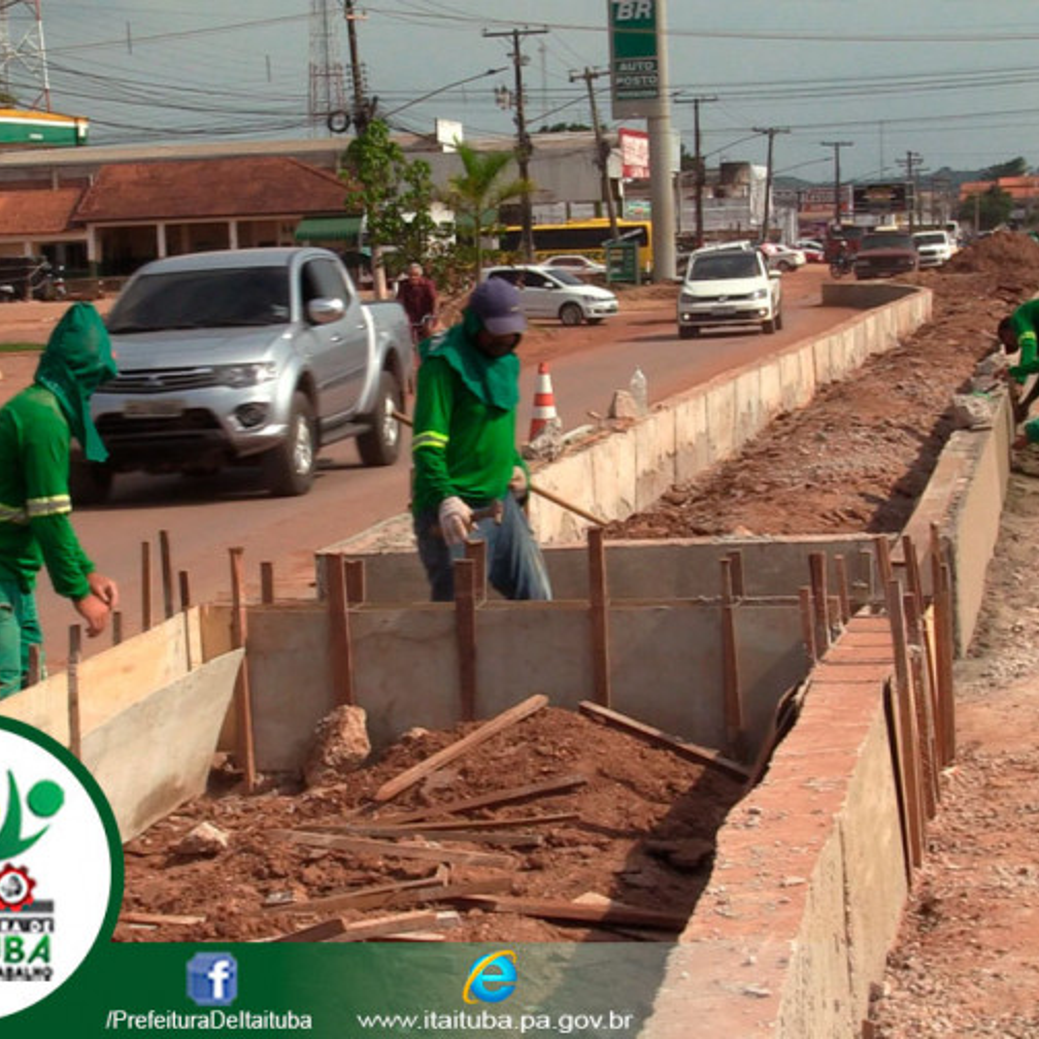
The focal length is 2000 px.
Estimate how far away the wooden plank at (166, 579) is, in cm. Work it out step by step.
Endpoints: (163, 529), (169, 617)
True size ≈ 38.4 cm
Size in pixels = √((169 − 163)² + (617 − 529)²) = 88 px
Distance from the camera = focal length × true size / size in pixels = 2000 × 38.4 / 88 = 872.7 cm
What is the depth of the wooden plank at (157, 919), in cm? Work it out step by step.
Endpoints: (119, 918), (203, 923)
True size ≈ 25.7 cm
Size in pixels = √((203 − 119)² + (923 − 918)²) = 84 px
Distance from the camera = focal length × true size / size in pixels = 2000 × 25.7 / 84 = 611.9 cm
